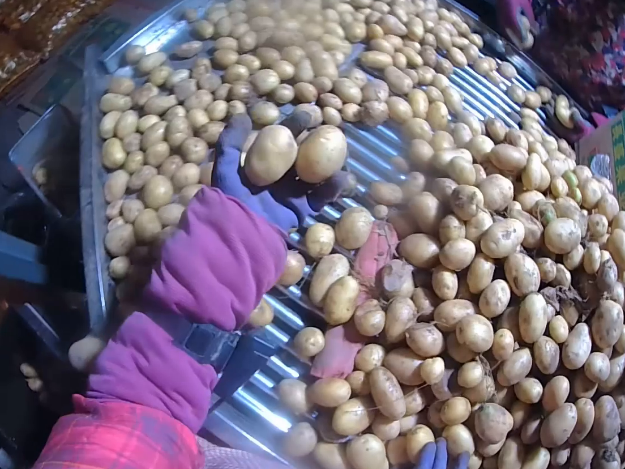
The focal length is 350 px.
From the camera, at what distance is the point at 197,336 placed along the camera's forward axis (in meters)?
0.272

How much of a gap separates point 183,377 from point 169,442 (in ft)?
0.193

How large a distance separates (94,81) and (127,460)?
641mm

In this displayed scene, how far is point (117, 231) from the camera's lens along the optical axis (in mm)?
430

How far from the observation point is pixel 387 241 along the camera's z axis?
494mm

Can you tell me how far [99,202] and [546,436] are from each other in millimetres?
693

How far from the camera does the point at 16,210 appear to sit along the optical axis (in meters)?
1.054

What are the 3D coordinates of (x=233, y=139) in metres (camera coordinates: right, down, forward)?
(-0.067, -0.085, 0.296)

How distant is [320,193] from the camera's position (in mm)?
328

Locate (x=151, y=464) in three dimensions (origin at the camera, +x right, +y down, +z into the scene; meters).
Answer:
(-0.094, 0.145, 0.166)

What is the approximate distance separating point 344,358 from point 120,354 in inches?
10.81

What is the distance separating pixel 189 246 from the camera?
0.275m

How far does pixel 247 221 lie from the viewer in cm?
29.1

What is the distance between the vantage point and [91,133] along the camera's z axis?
1.537 feet

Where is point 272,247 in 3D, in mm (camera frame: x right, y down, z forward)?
(-35, 12, 304)

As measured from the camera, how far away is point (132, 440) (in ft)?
0.567
